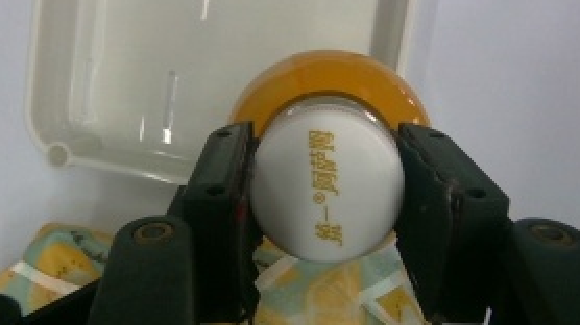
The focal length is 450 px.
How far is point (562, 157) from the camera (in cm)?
26.4
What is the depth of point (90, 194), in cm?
29.8
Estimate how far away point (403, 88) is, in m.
0.120
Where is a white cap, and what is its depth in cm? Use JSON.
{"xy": [328, 171], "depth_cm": 9.1}
